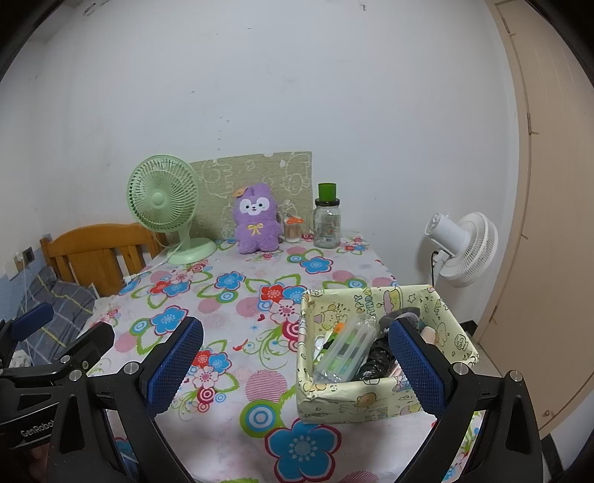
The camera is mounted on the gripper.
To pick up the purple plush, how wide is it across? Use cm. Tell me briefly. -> Close to 12.6cm.
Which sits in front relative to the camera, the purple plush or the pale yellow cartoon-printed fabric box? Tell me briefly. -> That's the pale yellow cartoon-printed fabric box.
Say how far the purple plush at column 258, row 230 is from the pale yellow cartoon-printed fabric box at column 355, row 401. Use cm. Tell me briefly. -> Somewhere around 54.9cm.
